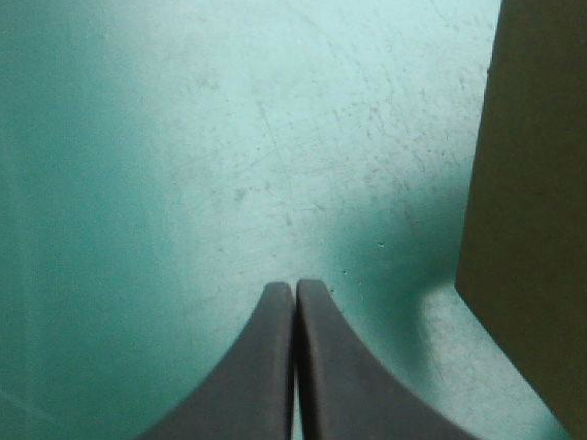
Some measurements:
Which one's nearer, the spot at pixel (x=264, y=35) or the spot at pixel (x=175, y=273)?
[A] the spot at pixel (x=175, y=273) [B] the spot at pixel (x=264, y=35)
A
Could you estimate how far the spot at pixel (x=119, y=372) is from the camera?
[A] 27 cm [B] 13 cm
A
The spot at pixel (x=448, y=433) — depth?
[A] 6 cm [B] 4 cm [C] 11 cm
A
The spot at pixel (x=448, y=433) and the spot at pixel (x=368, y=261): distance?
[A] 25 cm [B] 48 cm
A
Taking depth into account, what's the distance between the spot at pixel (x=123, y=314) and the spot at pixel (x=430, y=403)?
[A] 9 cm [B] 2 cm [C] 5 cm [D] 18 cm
D
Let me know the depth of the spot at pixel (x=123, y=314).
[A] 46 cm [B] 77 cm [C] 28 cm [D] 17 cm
C
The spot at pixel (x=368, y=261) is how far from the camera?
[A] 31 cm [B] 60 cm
A
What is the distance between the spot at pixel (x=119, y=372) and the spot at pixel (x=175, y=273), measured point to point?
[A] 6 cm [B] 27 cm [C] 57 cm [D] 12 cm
A
